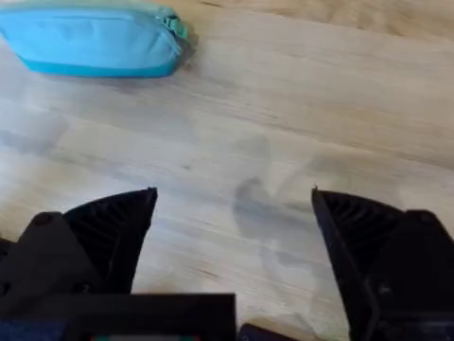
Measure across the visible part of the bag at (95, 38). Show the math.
Physical size ≈ 22.6 cm
Endpoints: (4, 38), (192, 38)
Apparent size = 192 − 4 = 188 px
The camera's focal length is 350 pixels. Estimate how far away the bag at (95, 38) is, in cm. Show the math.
Distance from the camera = focal length × physical size ÷ apparent size = 350 × 22.6 ÷ 188 = 42.1 cm
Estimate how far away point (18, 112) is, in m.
0.492
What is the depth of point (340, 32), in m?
0.411
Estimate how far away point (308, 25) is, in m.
0.418
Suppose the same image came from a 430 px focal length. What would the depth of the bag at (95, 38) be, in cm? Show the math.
Distance from the camera = focal length × physical size ÷ apparent size = 430 × 22.6 ÷ 188 = 51.7 cm
